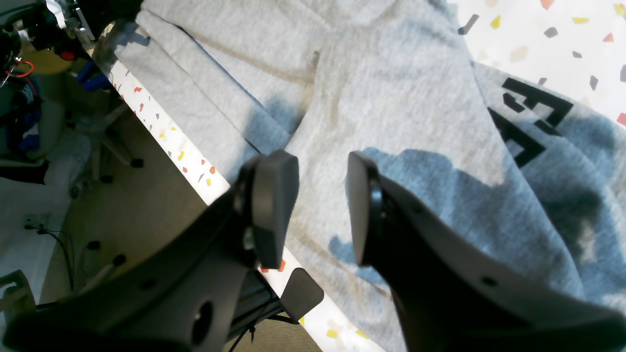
pixel x=500, y=189 observed depth: 0.164 metres
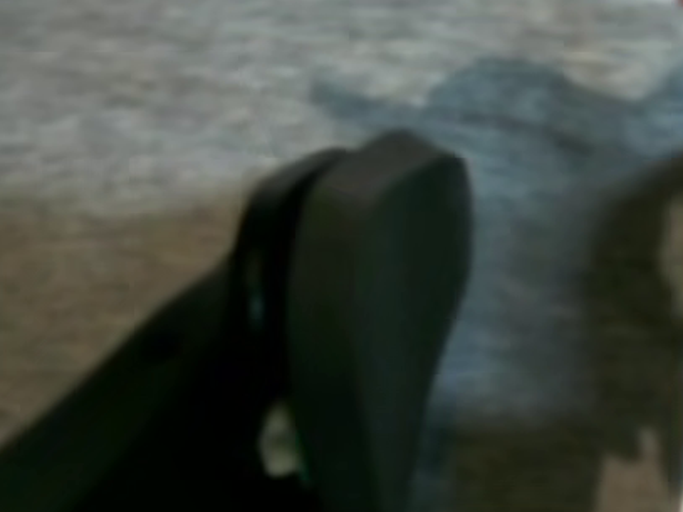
the sleeve at x=160, y=123 observed depth: 0.155 metres
